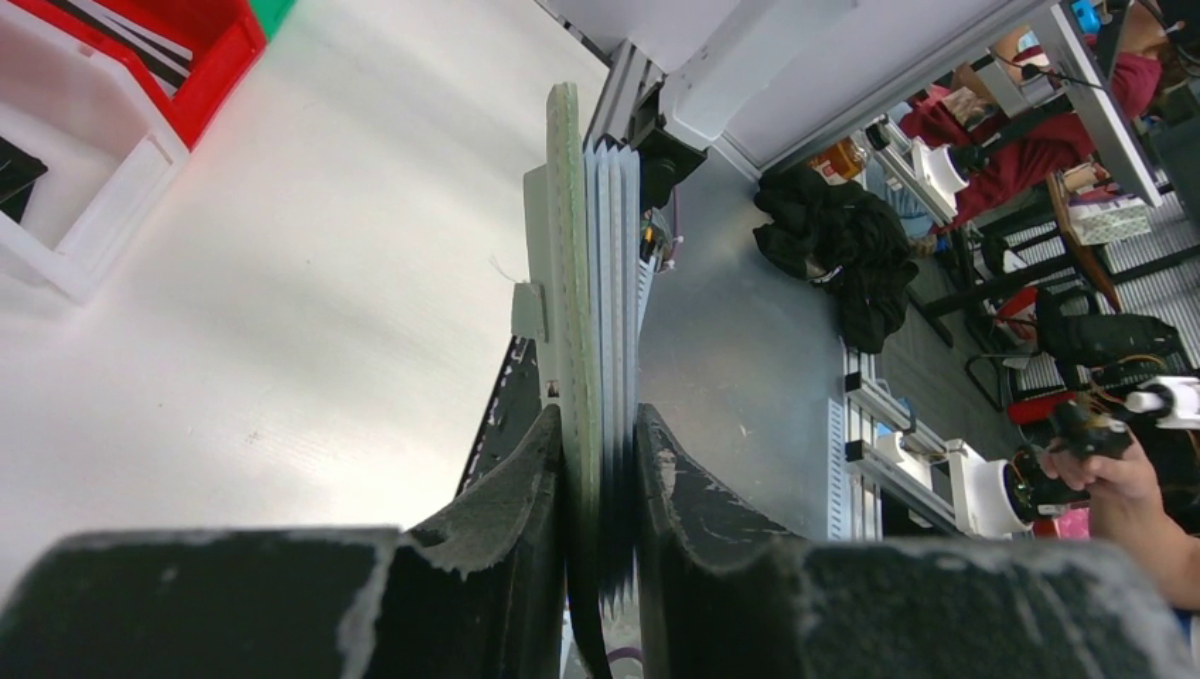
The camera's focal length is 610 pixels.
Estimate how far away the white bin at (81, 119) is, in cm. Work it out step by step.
Physical size ≈ 13.6 cm
Edges: (94, 50), (94, 292)
Size in pixels = 292 - 50 = 242 px
Depth = focal length * physical size / size in pixels = 610 * 13.6 / 242 = 34.3 cm
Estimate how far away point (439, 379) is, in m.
0.486
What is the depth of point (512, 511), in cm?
8.4
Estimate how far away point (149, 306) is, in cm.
37.6
